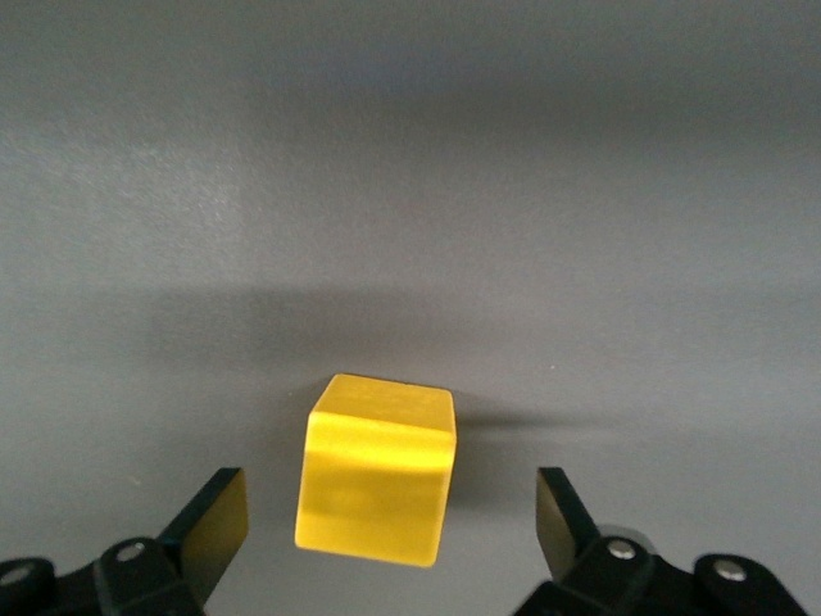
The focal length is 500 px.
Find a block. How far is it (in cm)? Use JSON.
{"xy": [380, 442], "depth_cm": 15.8}
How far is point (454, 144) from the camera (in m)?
0.19
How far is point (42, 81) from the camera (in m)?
0.19
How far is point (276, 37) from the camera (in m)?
0.19
